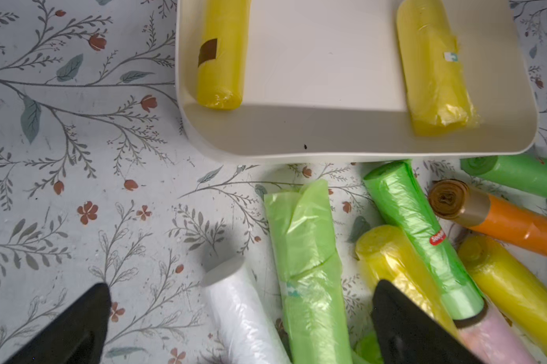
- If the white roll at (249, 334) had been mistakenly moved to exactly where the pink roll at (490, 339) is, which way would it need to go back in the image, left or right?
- left
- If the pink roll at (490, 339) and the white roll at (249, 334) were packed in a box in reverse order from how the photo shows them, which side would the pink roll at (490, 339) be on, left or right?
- left
